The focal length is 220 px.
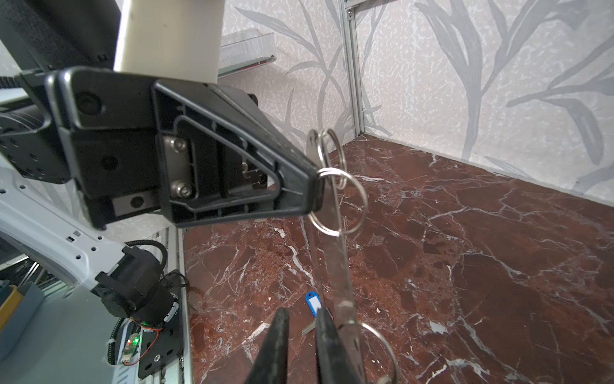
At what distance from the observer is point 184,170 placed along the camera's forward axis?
105 mm

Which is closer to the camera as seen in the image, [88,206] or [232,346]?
[88,206]

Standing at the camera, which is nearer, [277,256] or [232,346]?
[232,346]

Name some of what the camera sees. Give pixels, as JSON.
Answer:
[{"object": "keyring", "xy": [334, 266]}]

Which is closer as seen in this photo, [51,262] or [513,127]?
[51,262]

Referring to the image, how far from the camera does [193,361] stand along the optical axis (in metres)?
0.35

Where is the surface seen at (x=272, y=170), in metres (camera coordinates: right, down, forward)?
(-0.010, -0.008, 0.081)

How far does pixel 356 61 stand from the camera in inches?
29.39

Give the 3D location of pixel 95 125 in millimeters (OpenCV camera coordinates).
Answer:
(-78, -24, 82)

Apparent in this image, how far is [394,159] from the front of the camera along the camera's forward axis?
638 millimetres

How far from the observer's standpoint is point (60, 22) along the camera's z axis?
0.390 feet

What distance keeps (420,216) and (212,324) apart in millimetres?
451

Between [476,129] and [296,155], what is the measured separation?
2.088 ft

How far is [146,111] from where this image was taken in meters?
0.09

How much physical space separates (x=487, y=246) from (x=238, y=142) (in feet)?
1.50

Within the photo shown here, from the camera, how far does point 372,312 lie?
0.34 meters

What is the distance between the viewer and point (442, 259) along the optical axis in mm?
369

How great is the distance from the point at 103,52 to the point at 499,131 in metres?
0.68
